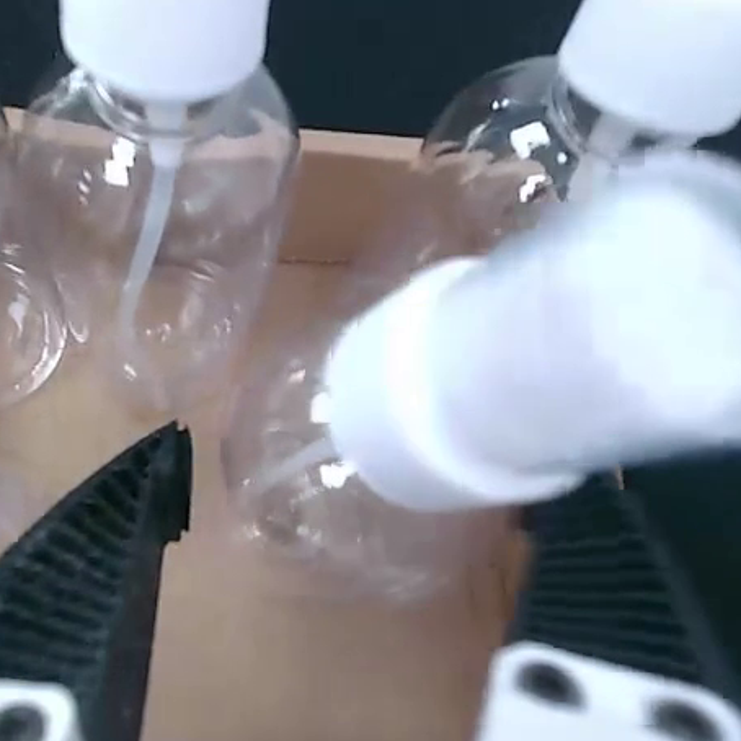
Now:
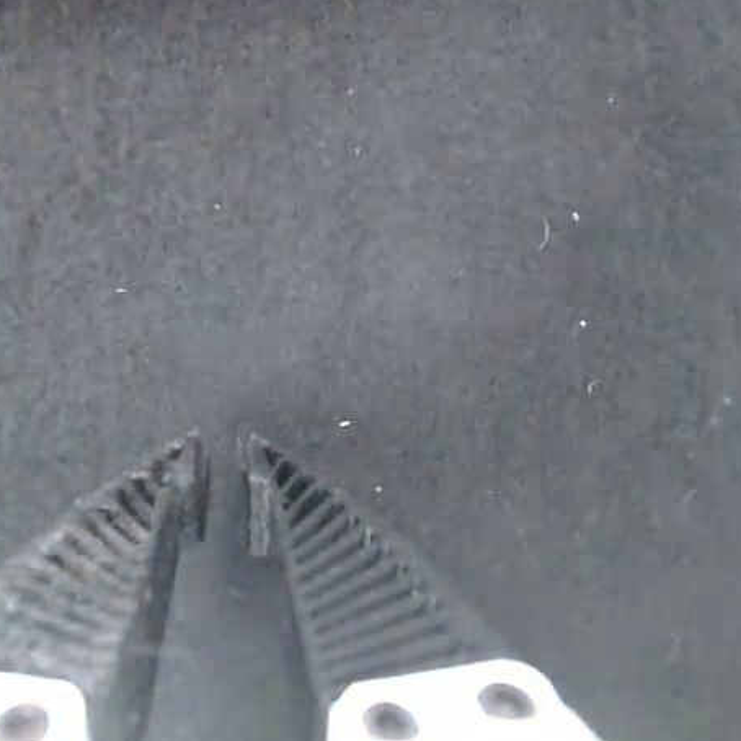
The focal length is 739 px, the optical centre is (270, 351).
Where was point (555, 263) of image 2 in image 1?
out of view
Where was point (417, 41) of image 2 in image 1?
out of view
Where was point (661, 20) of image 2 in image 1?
out of view
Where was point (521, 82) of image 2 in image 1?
out of view
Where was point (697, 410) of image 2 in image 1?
out of view
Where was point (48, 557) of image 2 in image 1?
moved
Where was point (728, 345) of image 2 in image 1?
out of view
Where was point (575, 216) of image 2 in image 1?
out of view
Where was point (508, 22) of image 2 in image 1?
out of view
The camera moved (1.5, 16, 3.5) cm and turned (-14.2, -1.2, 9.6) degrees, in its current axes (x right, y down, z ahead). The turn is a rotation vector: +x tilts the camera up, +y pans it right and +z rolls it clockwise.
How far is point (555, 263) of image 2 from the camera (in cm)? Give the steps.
Match in image 1: out of view, so can't triangulate
Depth ≈ 14.1 cm
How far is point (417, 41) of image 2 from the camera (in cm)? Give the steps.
Match in image 1: out of view, so can't triangulate
Depth ≈ 14.1 cm
